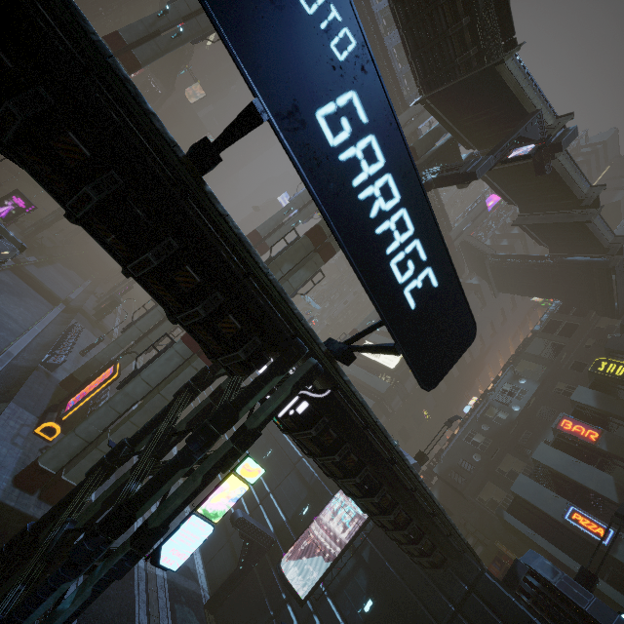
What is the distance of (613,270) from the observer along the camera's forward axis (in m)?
26.2

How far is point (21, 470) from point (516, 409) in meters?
34.5

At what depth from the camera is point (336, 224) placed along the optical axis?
16.0ft

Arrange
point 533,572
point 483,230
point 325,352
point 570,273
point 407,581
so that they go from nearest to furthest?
point 325,352
point 533,572
point 407,581
point 570,273
point 483,230

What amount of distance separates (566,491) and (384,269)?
85.4ft

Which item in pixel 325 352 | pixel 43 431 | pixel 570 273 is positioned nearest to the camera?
pixel 325 352

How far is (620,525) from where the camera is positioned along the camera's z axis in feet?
46.4

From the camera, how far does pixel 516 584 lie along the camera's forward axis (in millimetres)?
12625

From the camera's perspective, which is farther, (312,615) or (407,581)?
(312,615)

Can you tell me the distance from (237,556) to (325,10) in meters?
25.1

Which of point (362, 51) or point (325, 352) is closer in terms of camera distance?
point (362, 51)

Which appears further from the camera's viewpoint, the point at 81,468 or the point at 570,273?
the point at 570,273

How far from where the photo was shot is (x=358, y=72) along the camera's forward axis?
15.0 feet

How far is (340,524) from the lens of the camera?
1761cm

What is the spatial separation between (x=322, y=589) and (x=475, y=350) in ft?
130

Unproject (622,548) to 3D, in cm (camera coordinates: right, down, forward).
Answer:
(1785, 1359, 1794)

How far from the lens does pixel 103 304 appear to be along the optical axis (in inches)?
1870

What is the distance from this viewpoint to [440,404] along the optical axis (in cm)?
4447

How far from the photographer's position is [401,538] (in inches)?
475

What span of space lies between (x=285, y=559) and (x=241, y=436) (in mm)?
14778

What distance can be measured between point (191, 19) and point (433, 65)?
59.3ft

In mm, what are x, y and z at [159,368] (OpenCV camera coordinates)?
(-7630, 2803, 15602)

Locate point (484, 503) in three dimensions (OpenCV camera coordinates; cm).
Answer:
(1412, 1572, 2559)
